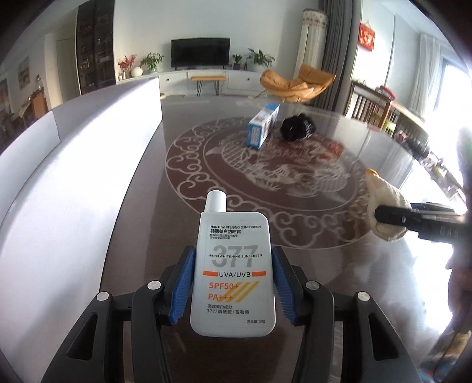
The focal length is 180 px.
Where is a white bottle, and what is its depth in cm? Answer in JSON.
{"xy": [233, 303], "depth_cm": 8.4}
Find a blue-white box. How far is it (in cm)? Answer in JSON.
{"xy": [259, 127], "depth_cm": 24.5}
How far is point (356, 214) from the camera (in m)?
0.187
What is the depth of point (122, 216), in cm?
16.3
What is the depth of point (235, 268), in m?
0.096
